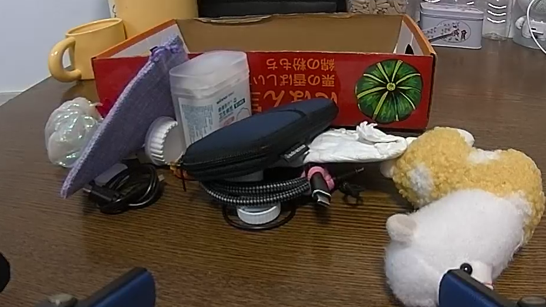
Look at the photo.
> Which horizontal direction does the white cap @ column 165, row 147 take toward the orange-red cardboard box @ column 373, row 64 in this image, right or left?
right
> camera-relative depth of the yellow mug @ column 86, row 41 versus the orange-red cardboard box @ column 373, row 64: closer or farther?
farther
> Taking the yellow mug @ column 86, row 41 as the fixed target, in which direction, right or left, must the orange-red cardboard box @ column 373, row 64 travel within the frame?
left
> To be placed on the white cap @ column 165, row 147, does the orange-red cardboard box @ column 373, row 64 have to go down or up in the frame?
down
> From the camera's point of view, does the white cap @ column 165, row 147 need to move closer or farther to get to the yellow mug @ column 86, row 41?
farther
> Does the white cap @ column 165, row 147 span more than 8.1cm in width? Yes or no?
No.
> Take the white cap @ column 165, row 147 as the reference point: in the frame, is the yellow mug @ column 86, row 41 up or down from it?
up
